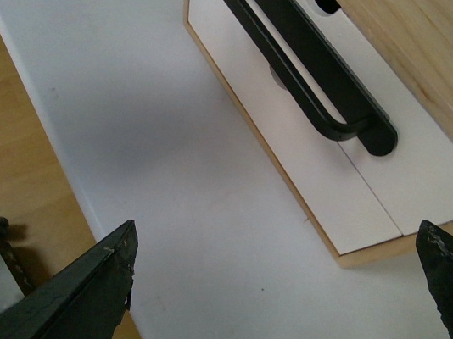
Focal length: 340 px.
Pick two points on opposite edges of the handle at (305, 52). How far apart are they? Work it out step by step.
Real size ≈ 4.0 cm
Opposite edges: (277, 74), (323, 38)
Apparent size = √((323 - 277)² + (74 - 38)²) = 58 px
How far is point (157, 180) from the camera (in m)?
0.341
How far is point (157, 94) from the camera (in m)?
0.384
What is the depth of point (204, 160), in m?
0.360
